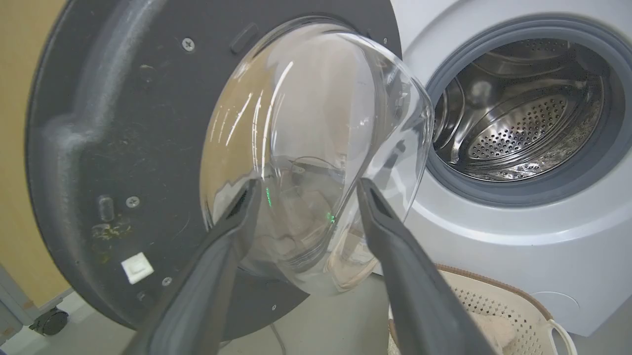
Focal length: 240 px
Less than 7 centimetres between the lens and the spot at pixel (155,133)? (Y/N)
N
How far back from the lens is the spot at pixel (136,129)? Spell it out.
fifteen centimetres
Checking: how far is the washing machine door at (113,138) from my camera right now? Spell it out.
fifteen centimetres
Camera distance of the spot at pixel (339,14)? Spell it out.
twenty-five centimetres
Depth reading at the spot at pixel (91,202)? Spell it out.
fifteen centimetres
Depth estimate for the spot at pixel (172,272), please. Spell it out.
twenty centimetres
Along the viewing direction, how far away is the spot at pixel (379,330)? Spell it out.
fifty-nine centimetres
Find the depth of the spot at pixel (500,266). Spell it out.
fifty-three centimetres
